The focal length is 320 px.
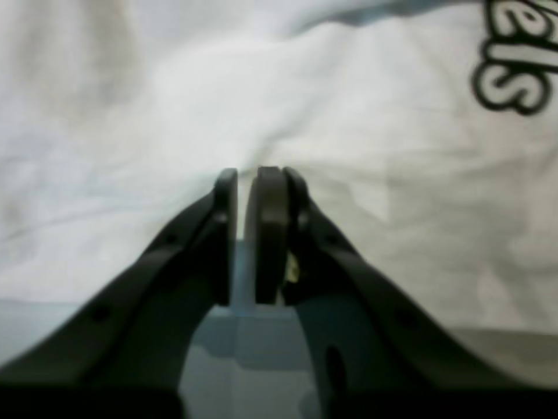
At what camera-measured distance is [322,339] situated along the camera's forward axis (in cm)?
8.8

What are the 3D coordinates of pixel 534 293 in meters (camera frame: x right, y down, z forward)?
(0.107, 0.036, 0.138)

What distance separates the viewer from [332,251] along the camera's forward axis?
8.3 centimetres

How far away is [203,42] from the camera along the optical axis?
0.428 ft

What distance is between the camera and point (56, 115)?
12.9 cm

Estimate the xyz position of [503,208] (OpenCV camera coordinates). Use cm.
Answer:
(9.4, -0.1, 13.9)

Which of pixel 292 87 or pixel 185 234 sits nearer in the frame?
pixel 185 234

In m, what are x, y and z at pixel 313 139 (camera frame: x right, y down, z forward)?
(0.015, -0.030, 0.138)

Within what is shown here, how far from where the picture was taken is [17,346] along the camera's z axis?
0.429 ft

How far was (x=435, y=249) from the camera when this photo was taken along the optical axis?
138 millimetres

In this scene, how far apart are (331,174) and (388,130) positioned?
3.1cm

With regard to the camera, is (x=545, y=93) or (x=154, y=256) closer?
(x=154, y=256)

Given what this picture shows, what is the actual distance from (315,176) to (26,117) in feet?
0.41

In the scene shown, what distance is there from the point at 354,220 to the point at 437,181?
3.9 centimetres

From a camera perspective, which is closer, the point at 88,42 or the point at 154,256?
the point at 154,256

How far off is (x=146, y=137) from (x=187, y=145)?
18 millimetres

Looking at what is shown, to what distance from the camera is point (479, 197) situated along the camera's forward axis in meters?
0.14

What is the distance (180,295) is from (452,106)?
0.436 ft

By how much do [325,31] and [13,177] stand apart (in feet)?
0.48

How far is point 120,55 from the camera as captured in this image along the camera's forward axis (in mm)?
129

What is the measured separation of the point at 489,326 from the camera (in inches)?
5.45
